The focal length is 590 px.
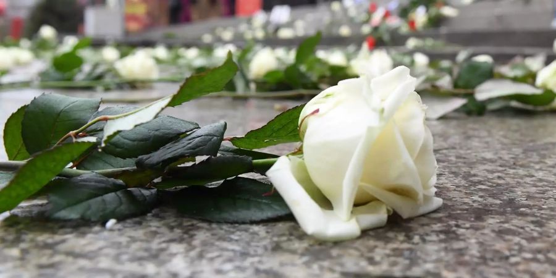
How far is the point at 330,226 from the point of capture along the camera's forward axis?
34 cm

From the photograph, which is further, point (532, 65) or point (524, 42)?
point (524, 42)

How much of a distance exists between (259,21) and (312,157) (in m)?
6.65

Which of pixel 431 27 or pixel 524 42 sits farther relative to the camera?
pixel 431 27

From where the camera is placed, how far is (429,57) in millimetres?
3227

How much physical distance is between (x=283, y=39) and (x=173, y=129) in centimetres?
449

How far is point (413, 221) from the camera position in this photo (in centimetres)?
41

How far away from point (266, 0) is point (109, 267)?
12.3 m

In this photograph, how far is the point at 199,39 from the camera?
22.5 ft

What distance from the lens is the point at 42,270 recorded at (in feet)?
1.06

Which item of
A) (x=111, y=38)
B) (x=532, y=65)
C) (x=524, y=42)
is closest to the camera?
(x=532, y=65)

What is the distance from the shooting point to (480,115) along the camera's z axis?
3.81 feet

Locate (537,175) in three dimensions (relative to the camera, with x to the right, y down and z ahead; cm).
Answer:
(27, 4, 61)

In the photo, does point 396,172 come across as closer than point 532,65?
Yes

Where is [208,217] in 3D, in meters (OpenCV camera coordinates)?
(-0.05, 0.05, 0.39)

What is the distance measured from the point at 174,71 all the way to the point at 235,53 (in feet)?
1.42

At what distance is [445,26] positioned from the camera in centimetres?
512

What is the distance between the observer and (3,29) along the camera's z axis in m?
9.63

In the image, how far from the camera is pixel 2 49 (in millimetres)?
2383

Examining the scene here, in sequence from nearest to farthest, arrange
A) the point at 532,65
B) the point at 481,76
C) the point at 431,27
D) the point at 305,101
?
the point at 481,76 → the point at 305,101 → the point at 532,65 → the point at 431,27

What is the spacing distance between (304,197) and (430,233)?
0.36 ft

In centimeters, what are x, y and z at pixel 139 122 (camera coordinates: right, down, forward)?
(-8, -1, 36)

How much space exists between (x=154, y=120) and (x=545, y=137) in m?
0.68
